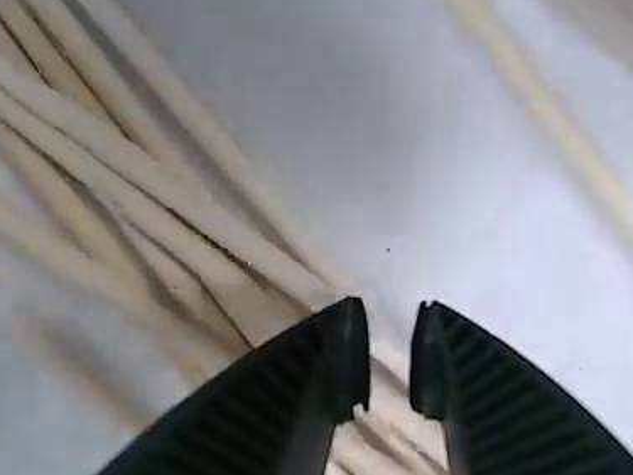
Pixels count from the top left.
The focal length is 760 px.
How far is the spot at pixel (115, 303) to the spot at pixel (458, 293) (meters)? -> 0.07
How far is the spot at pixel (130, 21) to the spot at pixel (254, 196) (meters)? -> 0.04
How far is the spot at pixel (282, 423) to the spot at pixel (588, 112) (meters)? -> 0.09
